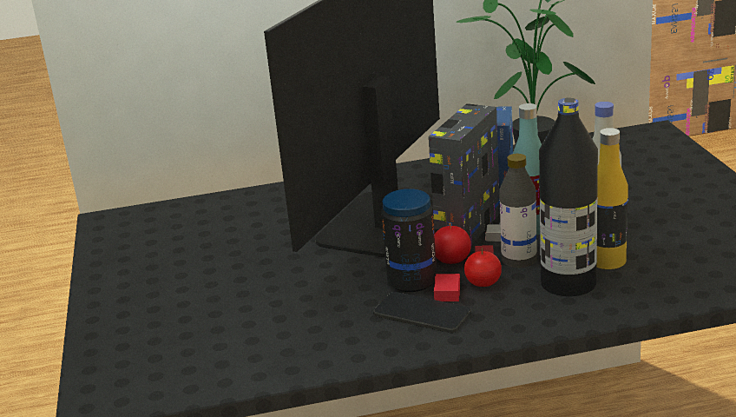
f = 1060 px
Prompt: the depth at the bottle at (518, 215)?
(A) 1.03 m
(B) 1.72 m
Response: (B) 1.72 m

Prompt: Is the block at (447, 287) in excess of 0.73 m from the lens?
(A) No
(B) Yes
Response: (B) Yes

Prompt: What's the depth to the charger at (493, 233)?
(A) 0.24 m
(B) 0.48 m
(C) 0.94 m
(D) 1.85 m
Response: (D) 1.85 m

Prompt: Camera-to-point (294, 239) range?
(A) 1.66 m
(B) 0.77 m
Response: (A) 1.66 m

Prompt: i need the depth for point (416, 301)
(A) 1.01 m
(B) 1.68 m
(C) 0.61 m
Response: (B) 1.68 m

